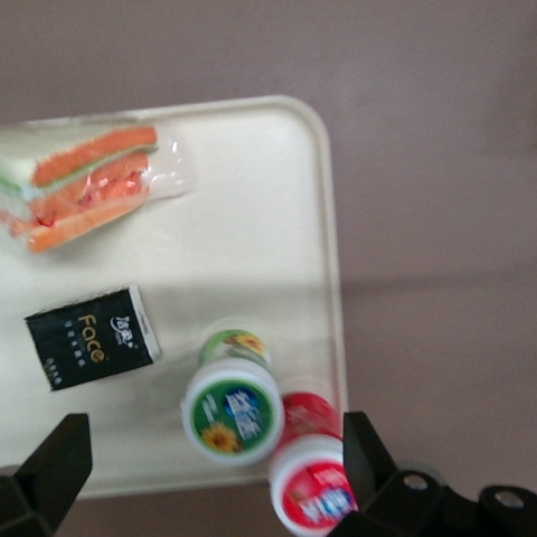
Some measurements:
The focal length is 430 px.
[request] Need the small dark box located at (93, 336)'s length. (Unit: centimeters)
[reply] Approx. 7 cm.
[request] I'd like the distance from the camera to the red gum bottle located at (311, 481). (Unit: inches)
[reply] Approx. 9 in.
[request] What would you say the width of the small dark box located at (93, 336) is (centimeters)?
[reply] Approx. 5 cm.
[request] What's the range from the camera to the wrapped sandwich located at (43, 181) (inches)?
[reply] Approx. 8 in.
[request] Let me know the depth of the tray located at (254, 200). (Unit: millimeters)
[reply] Approx. 297 mm.
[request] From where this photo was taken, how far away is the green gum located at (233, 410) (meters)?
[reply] Approx. 0.23 m.
